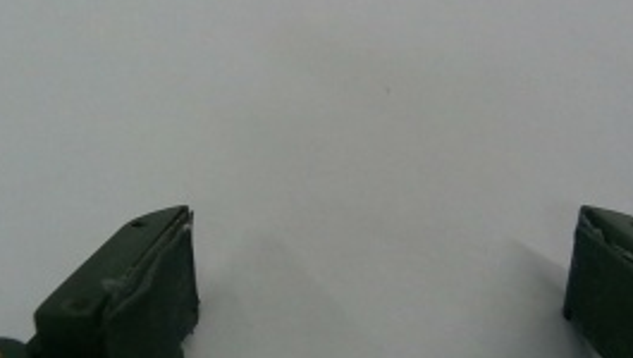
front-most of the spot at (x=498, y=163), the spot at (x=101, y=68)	spot at (x=498, y=163)
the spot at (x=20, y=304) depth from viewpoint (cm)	10.6
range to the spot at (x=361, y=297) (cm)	10.4
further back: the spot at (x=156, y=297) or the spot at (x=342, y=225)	spot at (x=342, y=225)
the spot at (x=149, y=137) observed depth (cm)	12.8
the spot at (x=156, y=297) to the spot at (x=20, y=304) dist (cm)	5.4
